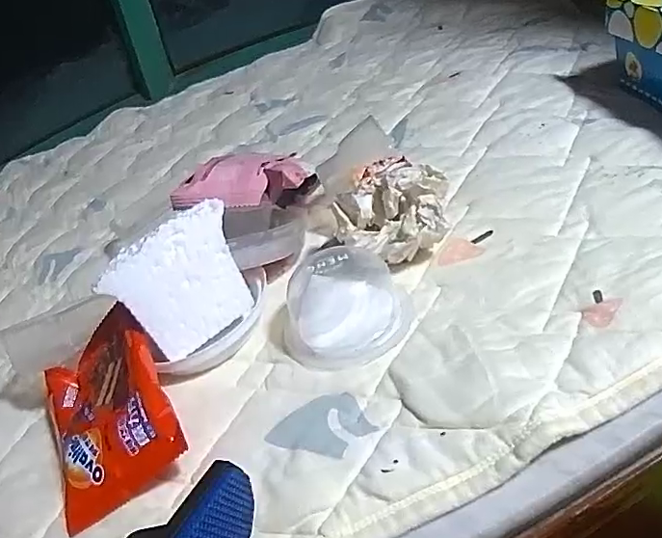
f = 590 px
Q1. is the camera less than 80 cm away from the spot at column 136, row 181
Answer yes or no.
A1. yes

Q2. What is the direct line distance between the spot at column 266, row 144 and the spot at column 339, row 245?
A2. It's about 20.8 cm.

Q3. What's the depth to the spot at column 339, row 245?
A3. Somewhere near 36.9 cm.

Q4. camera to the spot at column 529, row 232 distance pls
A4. Close to 32.8 cm.

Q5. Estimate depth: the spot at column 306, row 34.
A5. It's 82.8 cm away.

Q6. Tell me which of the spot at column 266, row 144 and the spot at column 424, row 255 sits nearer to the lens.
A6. It looks like the spot at column 424, row 255 is nearer.

